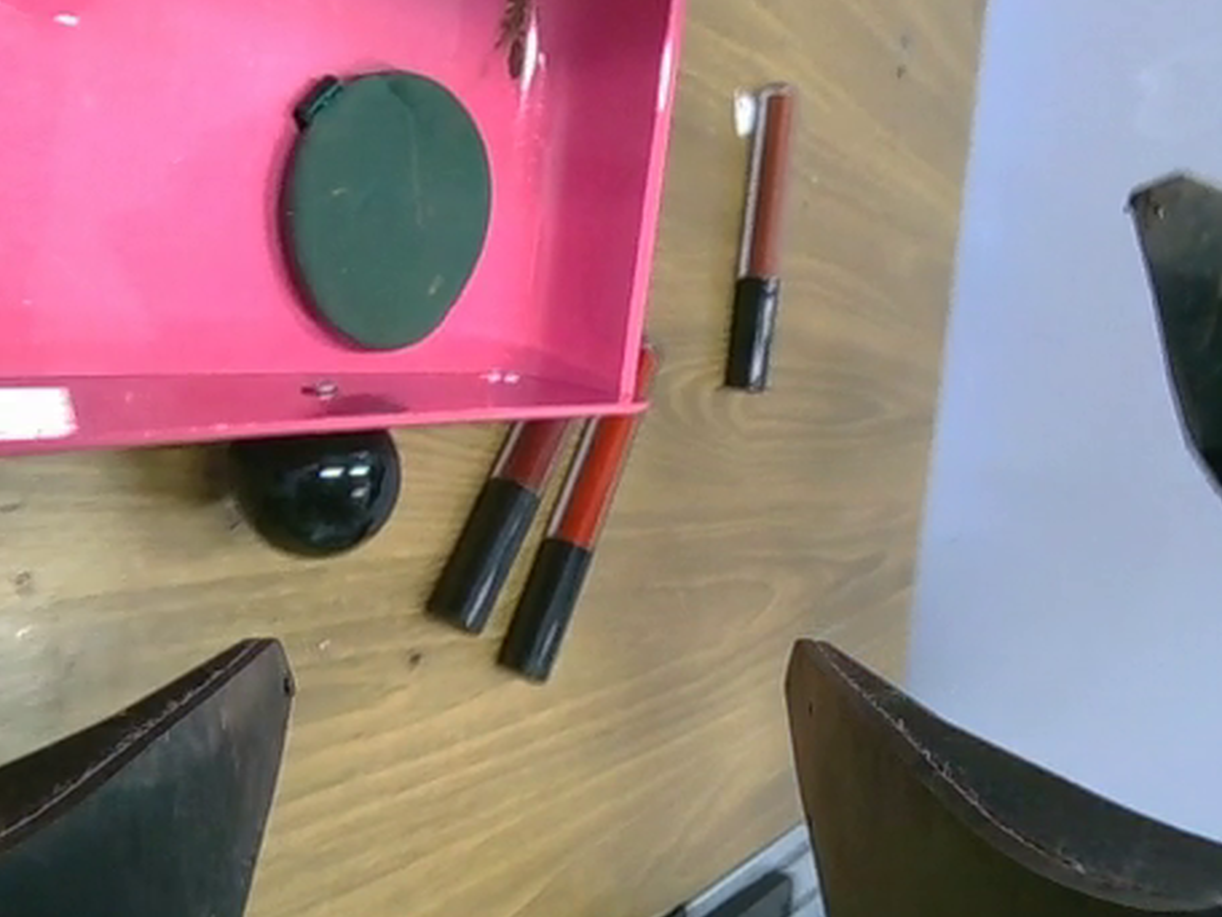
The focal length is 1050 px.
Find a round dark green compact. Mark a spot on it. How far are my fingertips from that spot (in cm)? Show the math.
Where the fingertips would meet: at (535, 671), depth ≈ 14.9 cm
Round dark green compact: at (387, 205), depth ≈ 20.1 cm
Ahead = object depth − fingertip depth = 20.1 − 14.9 = 5.2 cm
Right of the fingertips ≈ -3.1 cm
Down from the fingertips ≈ -8.3 cm
Total distance = √(ahead² + right² + down²) = √(5.2² + (-3.1)² + (-8.3)²) = 10.3 cm
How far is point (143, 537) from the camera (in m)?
0.189
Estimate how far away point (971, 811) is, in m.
0.086
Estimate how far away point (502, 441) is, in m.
0.271
